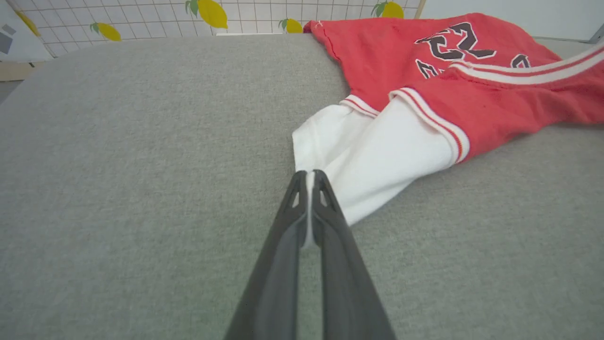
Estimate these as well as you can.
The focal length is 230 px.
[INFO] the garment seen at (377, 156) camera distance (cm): 13.9
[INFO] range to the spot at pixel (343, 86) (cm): 22.6
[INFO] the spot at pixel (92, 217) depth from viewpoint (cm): 14.1
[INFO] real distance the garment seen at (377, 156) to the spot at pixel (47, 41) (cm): 111.1
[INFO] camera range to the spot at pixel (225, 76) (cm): 23.2
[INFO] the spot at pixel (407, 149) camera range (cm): 14.1
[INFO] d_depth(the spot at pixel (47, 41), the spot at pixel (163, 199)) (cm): 55.1
